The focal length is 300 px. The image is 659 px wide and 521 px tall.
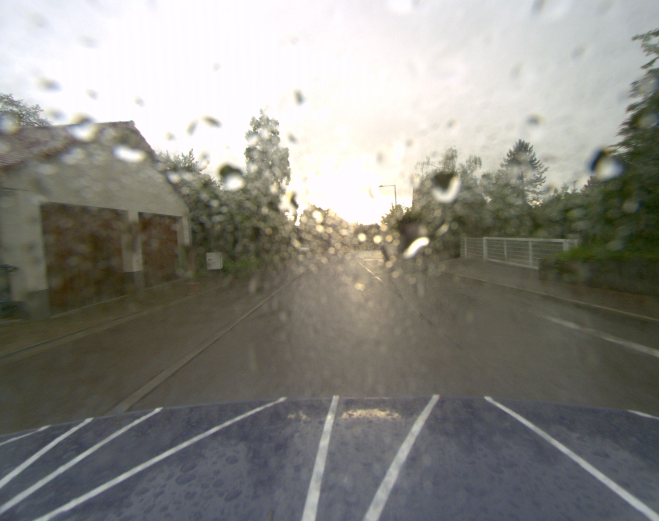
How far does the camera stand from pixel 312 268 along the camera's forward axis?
21.1 meters

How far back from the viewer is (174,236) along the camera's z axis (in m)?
13.1

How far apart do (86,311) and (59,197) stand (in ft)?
10.2

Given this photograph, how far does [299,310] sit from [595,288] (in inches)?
317

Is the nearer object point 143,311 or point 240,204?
point 143,311

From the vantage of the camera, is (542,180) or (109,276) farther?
(542,180)

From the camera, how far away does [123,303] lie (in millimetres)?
9309

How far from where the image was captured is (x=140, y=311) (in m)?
8.22

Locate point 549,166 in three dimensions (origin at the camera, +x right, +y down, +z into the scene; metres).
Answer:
(33.05, -14.10, 42.65)

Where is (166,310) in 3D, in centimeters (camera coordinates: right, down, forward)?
(-447, 134, 836)

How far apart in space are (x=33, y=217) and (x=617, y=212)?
43.0 ft

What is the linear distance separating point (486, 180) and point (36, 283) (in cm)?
3310

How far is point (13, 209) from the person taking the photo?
6196 mm

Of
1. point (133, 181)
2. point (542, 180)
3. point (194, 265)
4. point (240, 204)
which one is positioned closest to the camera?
point (133, 181)

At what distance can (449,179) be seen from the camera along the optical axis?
3059 centimetres

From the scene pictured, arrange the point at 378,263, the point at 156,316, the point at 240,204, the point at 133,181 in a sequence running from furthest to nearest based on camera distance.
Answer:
the point at 378,263
the point at 240,204
the point at 133,181
the point at 156,316

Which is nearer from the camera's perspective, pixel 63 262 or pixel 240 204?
pixel 63 262

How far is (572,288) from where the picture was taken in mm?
8748

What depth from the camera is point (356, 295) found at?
9615 millimetres

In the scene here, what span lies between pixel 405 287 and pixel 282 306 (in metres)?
5.14

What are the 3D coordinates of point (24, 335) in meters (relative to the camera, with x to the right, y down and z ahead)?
(-5.87, 1.43, 5.95)

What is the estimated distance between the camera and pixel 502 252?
1483 centimetres

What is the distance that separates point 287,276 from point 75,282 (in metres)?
9.07
